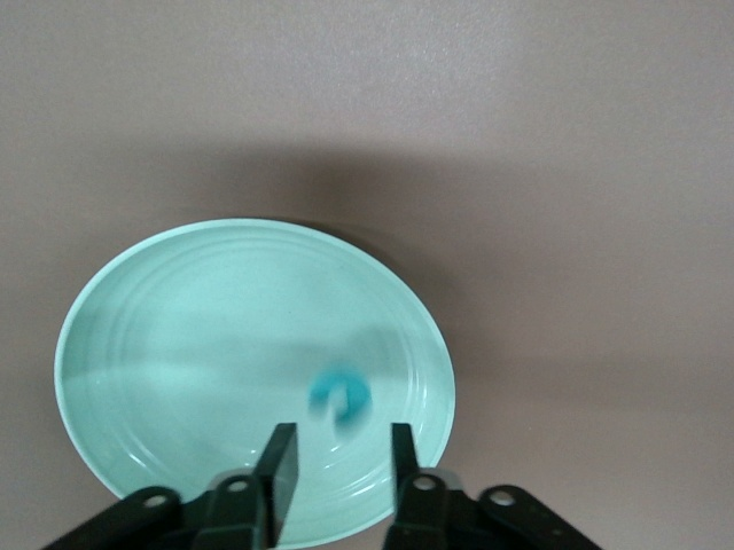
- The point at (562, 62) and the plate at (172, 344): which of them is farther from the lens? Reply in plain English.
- The plate at (172, 344) is the more distant one.
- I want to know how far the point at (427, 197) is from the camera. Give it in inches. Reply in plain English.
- It's 8.4 inches away.
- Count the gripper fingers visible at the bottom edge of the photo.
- Two gripper fingers are visible.
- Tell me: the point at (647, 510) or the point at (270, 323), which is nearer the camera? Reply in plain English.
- Pretty sure it's the point at (270, 323).
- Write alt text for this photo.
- A black two-fingered gripper reaches over a pale mint-green plate holding a small, blurry blue curved object, on a plain greyish-brown surface.
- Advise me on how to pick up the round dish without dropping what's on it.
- Grip it gently by the rim and keep it level as you lift so the small item on it doesn't slide off.
